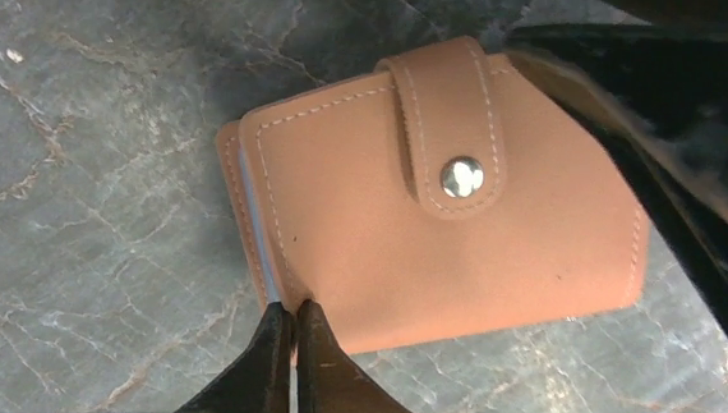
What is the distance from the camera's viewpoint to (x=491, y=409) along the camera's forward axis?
0.626ft

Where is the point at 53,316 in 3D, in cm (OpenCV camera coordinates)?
(-9.2, 3.2, 15.3)

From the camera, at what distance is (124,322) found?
157 mm

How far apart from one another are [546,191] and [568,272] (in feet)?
0.080

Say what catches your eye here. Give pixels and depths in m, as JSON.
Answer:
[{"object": "salmon-pink card holder", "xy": [443, 221], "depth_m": 0.140}, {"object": "stud", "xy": [460, 174], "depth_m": 0.133}, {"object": "thin grey-blue strip", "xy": [254, 226], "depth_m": 0.137}]

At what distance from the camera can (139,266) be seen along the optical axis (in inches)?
5.95

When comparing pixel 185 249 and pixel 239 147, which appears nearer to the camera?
pixel 239 147

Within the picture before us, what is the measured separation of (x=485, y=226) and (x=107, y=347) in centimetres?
11.6

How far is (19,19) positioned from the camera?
0.408 ft

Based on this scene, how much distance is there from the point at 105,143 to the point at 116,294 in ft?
0.148

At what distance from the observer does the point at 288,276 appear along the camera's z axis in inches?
5.36

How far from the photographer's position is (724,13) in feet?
0.330

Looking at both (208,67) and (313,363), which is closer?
(313,363)

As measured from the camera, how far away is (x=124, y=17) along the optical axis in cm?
12.8

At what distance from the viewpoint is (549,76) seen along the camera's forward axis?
0.343ft

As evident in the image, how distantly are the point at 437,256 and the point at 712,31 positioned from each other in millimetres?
81

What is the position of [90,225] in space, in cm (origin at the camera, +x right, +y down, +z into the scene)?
(-7.6, 0.5, 14.5)

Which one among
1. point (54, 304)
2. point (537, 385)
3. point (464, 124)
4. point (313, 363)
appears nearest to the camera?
point (313, 363)
